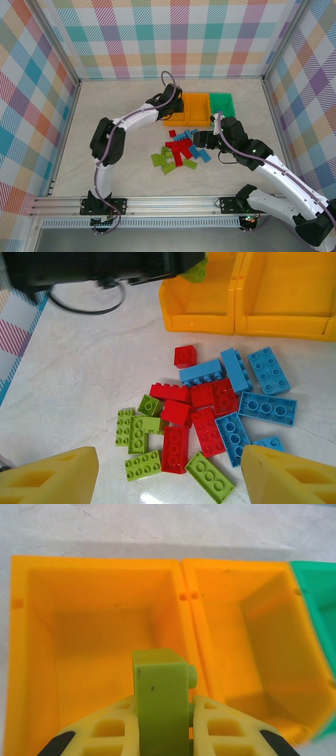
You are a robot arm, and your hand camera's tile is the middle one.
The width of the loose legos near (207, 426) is 3.0 cm.
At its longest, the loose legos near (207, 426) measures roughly 6.4 cm.
